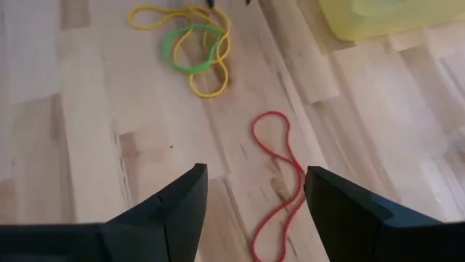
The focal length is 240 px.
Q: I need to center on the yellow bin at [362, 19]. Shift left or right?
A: right
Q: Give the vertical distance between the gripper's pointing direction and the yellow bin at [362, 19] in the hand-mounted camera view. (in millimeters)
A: up 77mm
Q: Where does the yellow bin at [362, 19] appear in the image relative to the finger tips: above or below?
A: above
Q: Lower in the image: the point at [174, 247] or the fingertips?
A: the point at [174, 247]
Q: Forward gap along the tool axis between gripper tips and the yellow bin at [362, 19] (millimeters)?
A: 148mm
